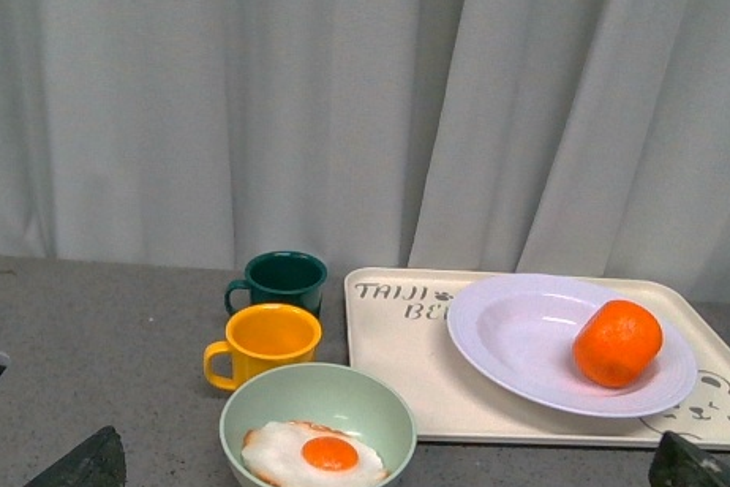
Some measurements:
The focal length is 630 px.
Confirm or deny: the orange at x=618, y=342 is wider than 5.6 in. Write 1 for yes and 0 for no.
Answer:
0
